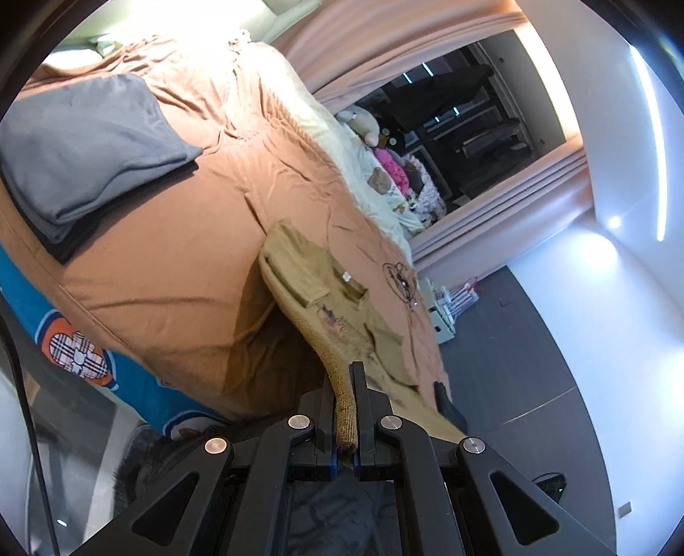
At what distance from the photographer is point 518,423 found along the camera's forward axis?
126.4cm

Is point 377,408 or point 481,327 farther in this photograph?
point 481,327

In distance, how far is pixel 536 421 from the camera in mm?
1181

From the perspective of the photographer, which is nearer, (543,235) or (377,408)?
(377,408)

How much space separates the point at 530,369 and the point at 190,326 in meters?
1.980

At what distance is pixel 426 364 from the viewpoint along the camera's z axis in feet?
3.196

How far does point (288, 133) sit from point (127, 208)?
871 millimetres

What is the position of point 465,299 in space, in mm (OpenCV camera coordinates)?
(1047, 171, 2101)

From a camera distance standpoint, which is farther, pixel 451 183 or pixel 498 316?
pixel 451 183

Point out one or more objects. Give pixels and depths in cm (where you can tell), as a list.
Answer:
- small olive T-shirt (314, 293)
- orange bedspread (174, 267): 30.6 cm

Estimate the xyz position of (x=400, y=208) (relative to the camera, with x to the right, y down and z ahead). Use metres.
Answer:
(0.446, -0.538, 1.966)

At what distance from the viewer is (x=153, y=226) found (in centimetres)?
29.9

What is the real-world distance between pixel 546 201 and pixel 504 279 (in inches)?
32.65

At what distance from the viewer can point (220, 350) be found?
0.303 m

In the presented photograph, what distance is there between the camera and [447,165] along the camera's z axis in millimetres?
2476

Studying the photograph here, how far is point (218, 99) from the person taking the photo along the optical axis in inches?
22.89

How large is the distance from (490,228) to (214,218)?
2.062 metres

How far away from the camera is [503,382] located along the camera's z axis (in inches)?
60.49
